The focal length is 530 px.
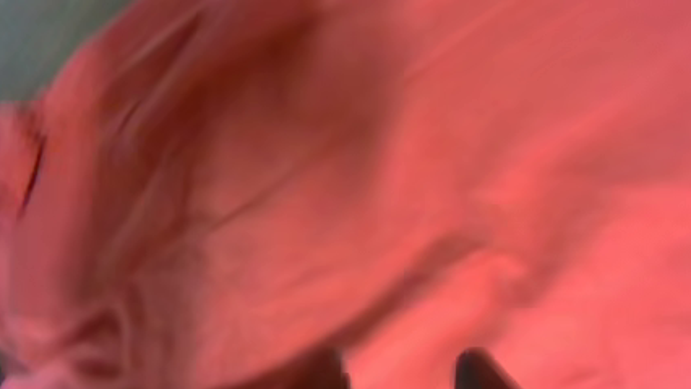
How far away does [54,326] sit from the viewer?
1.446 ft

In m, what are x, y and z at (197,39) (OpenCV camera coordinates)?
(-0.090, -0.095, 0.332)

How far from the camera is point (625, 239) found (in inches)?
8.33

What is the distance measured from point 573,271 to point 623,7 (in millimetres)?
114

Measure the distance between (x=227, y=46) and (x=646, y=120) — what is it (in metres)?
0.233

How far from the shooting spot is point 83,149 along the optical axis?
40.4 cm

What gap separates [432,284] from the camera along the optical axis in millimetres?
264

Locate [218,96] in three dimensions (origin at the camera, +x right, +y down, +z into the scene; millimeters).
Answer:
(-76, -60, 329)

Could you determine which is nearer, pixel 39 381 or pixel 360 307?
pixel 360 307

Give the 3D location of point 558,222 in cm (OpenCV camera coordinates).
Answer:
(9.5, 1.3, 22.6)

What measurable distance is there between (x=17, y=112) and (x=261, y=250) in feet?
0.873

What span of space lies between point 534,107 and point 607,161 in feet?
0.128

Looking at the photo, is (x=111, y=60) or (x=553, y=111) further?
(x=111, y=60)

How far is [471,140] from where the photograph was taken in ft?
0.800

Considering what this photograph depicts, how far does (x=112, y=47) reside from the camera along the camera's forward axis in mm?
376

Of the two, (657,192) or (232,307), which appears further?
(232,307)

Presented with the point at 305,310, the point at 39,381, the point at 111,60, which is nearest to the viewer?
the point at 305,310

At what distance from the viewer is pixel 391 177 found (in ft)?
0.885

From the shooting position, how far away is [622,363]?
0.716ft

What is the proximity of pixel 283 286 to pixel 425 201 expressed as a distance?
0.351 feet

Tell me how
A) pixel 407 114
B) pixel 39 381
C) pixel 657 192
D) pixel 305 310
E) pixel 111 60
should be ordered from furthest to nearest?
pixel 39 381 → pixel 111 60 → pixel 305 310 → pixel 407 114 → pixel 657 192

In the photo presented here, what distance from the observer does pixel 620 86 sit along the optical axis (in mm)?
206

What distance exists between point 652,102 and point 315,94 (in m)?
0.167
